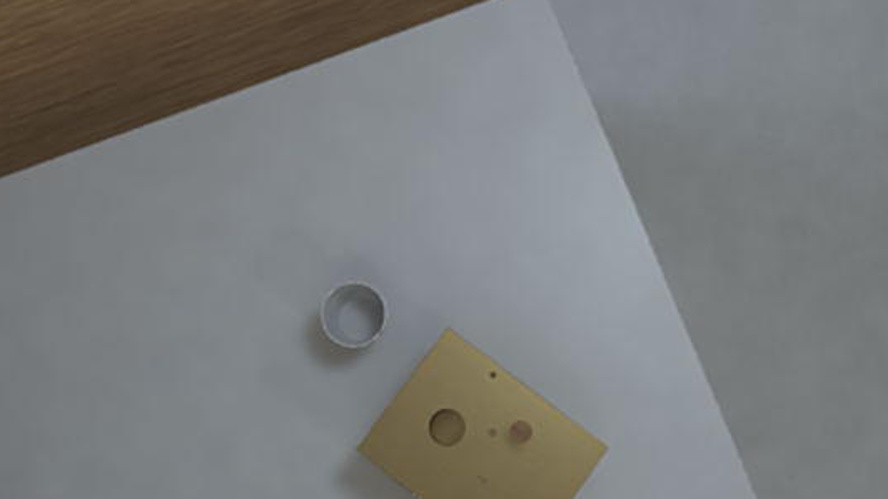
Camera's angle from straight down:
10°
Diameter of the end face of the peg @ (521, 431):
1.9 cm
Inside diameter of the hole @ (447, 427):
3.1 cm
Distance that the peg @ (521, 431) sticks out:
1.2 cm
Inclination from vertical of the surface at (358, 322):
90°
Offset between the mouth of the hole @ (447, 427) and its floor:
5.1 cm
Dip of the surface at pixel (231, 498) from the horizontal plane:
0°
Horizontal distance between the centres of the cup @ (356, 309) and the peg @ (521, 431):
17.7 cm
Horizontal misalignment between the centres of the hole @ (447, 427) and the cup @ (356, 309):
12.8 cm
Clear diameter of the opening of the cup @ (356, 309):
5.5 cm
